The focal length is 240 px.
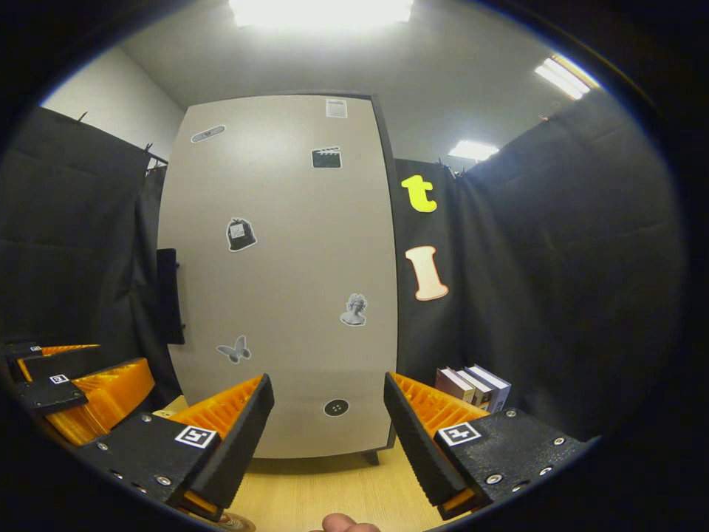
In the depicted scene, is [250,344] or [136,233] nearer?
[250,344]

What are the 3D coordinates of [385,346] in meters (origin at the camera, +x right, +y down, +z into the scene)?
(0.049, 0.134, 0.327)

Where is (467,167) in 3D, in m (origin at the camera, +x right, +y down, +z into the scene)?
(0.760, -0.730, 1.308)

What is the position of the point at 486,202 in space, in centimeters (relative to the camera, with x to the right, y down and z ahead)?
(71.2, -38.4, 108.1)

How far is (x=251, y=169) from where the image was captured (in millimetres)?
284

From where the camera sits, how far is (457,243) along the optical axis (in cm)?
117.7

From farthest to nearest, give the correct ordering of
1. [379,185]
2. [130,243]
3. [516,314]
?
[516,314], [130,243], [379,185]

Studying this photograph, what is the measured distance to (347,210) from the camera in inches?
12.57

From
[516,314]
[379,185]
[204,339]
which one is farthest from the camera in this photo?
[516,314]

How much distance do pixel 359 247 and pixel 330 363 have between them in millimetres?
188

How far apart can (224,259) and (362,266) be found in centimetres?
18.5

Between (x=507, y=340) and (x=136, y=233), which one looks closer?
(x=136, y=233)

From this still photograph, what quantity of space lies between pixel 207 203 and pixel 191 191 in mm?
37

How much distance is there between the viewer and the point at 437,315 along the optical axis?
1027 millimetres

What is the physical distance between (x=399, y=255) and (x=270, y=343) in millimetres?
226

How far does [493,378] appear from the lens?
0.42 metres

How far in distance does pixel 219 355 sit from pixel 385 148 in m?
0.43

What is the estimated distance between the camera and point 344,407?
0.31 metres

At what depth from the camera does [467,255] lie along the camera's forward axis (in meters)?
1.12

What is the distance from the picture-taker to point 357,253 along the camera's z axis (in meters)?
0.32

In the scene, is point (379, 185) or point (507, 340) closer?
point (379, 185)

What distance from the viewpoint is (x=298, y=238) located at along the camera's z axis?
0.985ft

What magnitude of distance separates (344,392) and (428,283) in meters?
0.85
